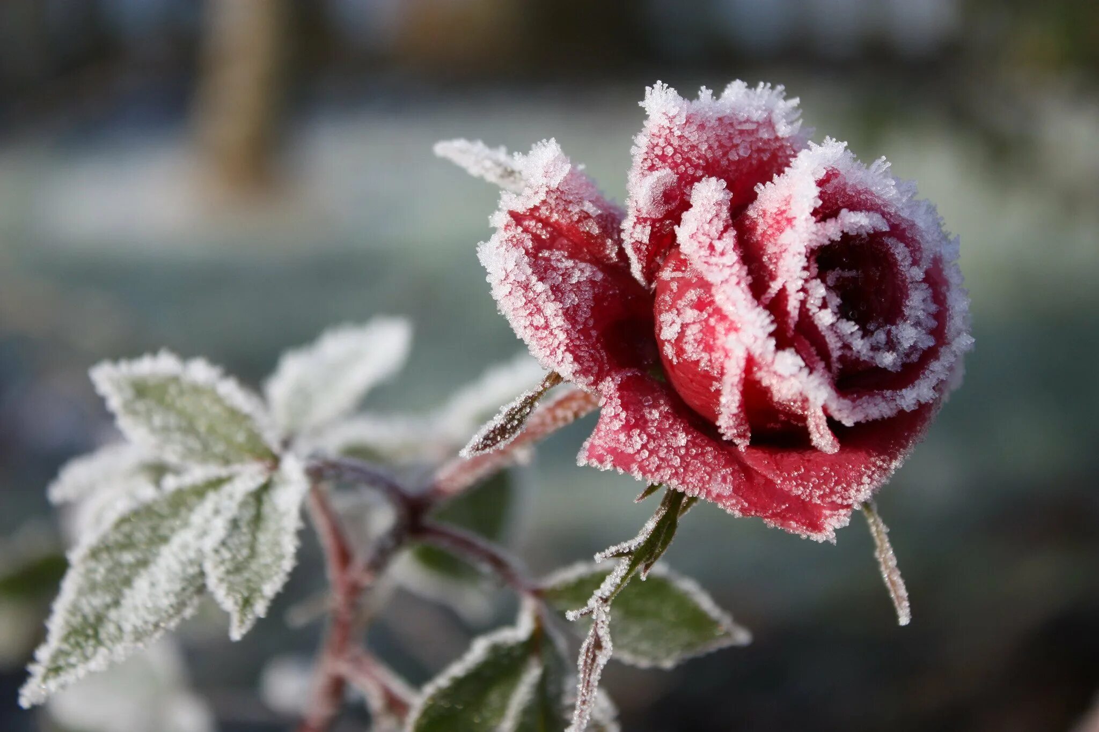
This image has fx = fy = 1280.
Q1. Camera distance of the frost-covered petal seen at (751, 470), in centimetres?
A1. About 14.7cm

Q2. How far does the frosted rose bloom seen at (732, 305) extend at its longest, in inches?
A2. About 2.5in

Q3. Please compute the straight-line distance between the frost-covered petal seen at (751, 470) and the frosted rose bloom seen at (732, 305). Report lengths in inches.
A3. About 0.8in

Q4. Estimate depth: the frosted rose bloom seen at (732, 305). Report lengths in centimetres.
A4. About 14.0cm

